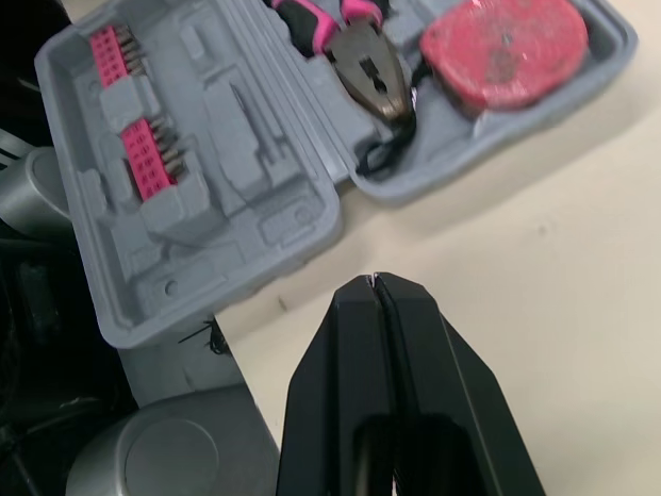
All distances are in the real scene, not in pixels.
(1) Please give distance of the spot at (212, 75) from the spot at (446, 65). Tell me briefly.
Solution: Roughly 12.2 cm in a straight line.
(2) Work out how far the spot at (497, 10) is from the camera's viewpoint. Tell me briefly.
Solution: The camera is 17.8 cm from the spot at (497, 10).
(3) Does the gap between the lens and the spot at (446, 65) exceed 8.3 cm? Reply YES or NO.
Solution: YES
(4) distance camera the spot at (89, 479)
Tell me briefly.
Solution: 22.9 cm from the camera.
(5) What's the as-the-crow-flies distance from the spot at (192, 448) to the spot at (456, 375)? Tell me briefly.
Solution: Roughly 24.3 cm.
